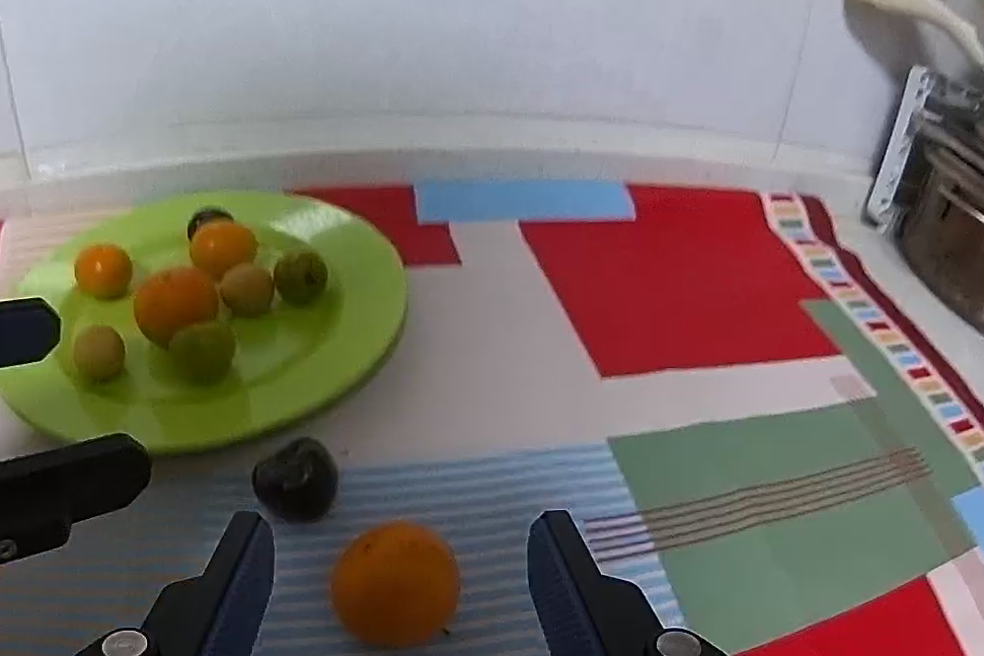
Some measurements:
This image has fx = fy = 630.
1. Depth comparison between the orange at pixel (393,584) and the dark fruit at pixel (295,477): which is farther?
The dark fruit
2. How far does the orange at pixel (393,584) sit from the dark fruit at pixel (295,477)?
5.8cm
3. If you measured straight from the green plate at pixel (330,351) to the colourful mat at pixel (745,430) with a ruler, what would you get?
19.9cm
